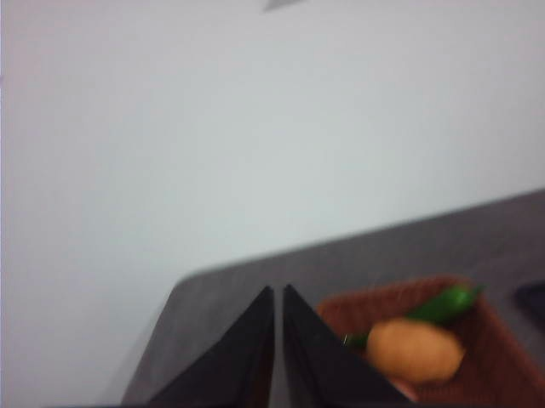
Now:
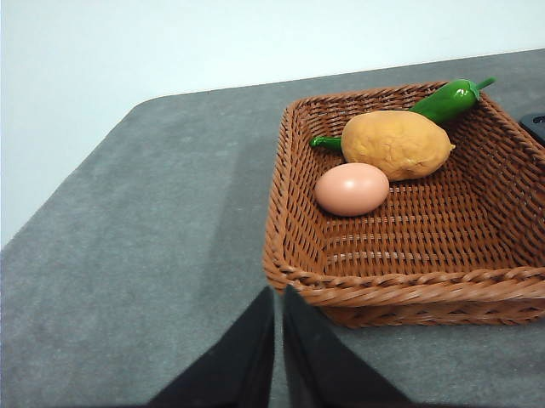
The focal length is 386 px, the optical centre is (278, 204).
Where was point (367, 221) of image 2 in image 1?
out of view
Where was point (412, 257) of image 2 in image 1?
out of view
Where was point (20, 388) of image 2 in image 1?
out of view
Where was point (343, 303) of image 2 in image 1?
out of view
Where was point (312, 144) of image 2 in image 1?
hidden
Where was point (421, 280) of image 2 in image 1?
out of view
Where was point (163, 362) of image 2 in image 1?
out of view
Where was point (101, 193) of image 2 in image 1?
hidden
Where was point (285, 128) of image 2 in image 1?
hidden
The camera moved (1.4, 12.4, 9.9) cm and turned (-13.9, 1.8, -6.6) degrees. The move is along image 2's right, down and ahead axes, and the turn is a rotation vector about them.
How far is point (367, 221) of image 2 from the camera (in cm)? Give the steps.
Match in image 1: out of view, so can't triangulate
Estimated depth ≈ 31.7 cm
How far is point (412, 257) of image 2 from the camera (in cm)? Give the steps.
Match in image 1: out of view, so can't triangulate
Estimated depth ≈ 27.9 cm
